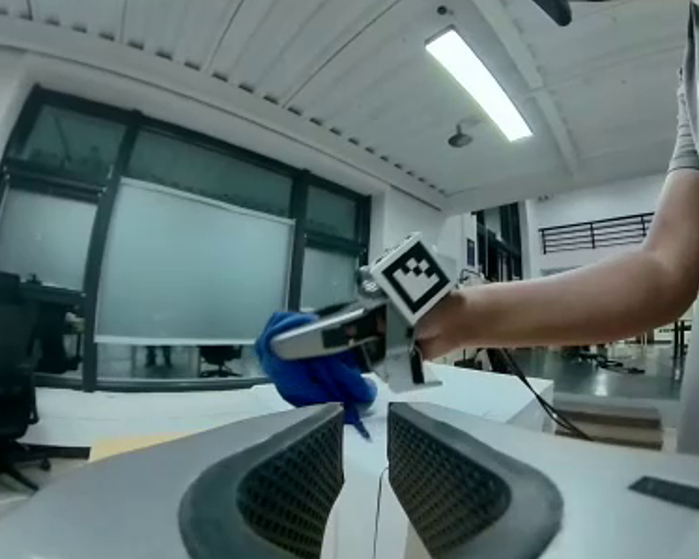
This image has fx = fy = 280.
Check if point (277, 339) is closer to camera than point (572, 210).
Yes.
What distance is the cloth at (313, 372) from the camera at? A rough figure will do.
~0.3m.
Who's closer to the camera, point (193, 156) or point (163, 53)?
Point (163, 53).
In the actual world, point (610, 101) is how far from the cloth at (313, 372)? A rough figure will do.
~3.0m.
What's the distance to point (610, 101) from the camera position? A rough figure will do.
~1.6m.
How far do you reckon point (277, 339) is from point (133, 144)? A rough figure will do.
~2.8m.
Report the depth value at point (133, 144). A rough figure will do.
~2.0m.
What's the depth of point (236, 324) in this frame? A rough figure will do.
~2.6m.
